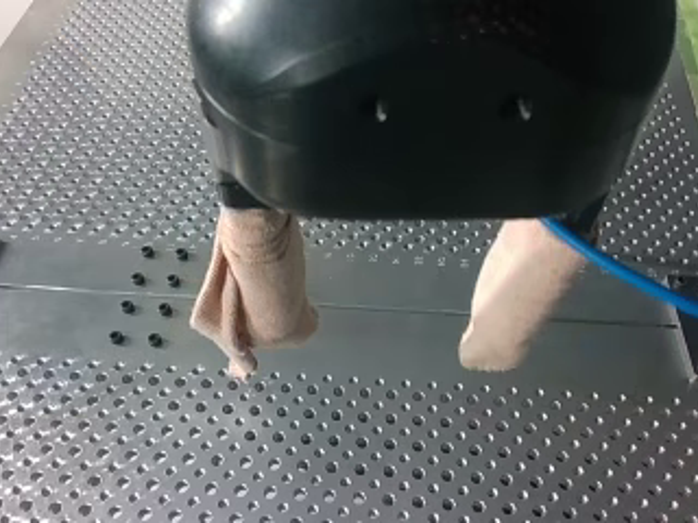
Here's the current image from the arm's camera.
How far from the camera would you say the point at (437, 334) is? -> 53 cm
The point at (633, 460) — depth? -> 46 cm
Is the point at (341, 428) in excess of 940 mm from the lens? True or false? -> false
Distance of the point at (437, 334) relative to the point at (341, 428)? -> 11 cm
